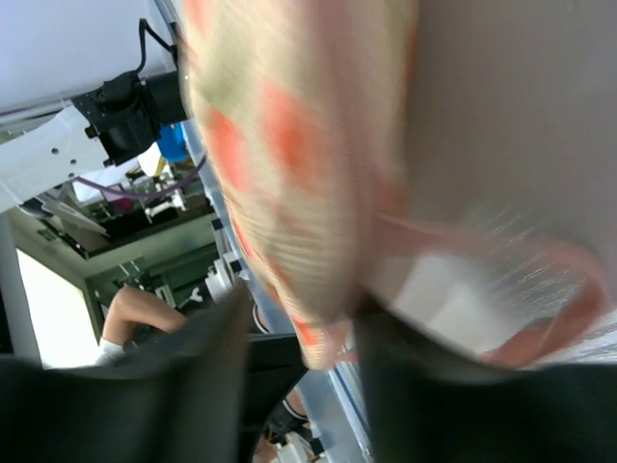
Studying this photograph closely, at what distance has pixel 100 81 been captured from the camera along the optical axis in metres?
0.763

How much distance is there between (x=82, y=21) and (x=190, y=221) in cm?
490.3

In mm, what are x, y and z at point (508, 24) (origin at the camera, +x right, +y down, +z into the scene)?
(47, -50, 88)

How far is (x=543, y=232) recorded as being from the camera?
102 mm

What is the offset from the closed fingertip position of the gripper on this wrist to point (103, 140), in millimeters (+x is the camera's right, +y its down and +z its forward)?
(-233, -129, 284)

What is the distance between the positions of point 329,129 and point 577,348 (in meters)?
0.090

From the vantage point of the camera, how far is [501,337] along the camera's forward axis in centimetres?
13.1

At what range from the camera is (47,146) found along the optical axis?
0.400 m

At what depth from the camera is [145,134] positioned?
0.461 metres

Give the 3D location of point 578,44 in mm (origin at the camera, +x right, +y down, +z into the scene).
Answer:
(55, -39, 77)

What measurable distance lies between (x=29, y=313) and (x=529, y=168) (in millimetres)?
4962

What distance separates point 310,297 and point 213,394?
4.2cm

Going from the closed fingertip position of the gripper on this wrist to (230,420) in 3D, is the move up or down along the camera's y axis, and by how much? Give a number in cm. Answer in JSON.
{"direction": "down", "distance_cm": 2.6}

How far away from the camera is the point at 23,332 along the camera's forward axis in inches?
151.25

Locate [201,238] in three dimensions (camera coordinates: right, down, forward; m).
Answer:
(-1.555, 0.057, 5.473)

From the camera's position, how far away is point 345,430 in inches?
19.42

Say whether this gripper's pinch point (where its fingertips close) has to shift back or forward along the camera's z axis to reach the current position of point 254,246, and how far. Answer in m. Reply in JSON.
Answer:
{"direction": "back", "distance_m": 0.042}

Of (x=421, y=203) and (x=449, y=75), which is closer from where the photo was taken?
(x=449, y=75)

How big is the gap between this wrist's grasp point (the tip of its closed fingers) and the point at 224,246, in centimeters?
85.8

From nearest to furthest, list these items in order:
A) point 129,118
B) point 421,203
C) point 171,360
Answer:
point 171,360 < point 421,203 < point 129,118

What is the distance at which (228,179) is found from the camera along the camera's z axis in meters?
0.103

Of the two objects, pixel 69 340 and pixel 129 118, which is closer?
pixel 129 118

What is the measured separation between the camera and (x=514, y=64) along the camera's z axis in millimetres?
91

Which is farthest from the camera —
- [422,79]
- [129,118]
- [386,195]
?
[129,118]

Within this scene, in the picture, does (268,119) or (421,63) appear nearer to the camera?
(268,119)

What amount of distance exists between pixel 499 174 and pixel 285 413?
1046 mm

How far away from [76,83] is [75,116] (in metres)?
0.425
